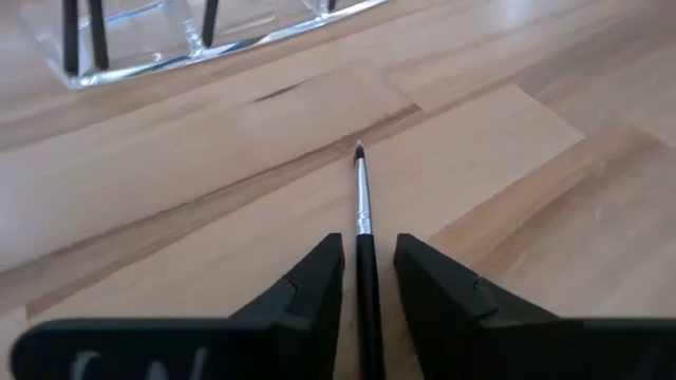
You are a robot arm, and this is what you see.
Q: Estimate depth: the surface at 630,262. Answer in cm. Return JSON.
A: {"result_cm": 11.7}
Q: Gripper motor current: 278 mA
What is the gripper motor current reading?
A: 278 mA
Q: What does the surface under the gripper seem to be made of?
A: It looks like it is made of wood.
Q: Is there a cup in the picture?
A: No, there isn't.
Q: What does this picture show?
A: A thin brush lies on a striped surface between two dark gripper fingers, with a clear holder containing dark sticks behind it.
